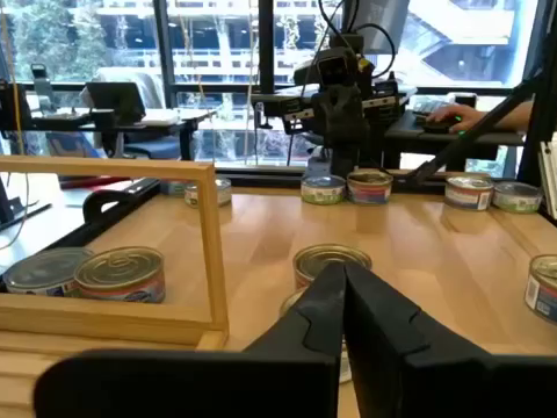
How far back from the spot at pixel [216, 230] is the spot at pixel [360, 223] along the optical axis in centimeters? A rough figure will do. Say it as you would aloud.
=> Twenty-seven centimetres
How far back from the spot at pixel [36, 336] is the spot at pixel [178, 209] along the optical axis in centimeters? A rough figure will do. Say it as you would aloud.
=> Thirty centimetres
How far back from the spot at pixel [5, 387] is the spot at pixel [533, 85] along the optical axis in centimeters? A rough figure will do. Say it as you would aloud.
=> Thirty-five centimetres
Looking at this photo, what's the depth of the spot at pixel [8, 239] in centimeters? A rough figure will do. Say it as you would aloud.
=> Two hundred fifty-six centimetres
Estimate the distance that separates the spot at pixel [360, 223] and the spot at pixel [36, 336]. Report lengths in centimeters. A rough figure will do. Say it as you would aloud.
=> Forty-three centimetres
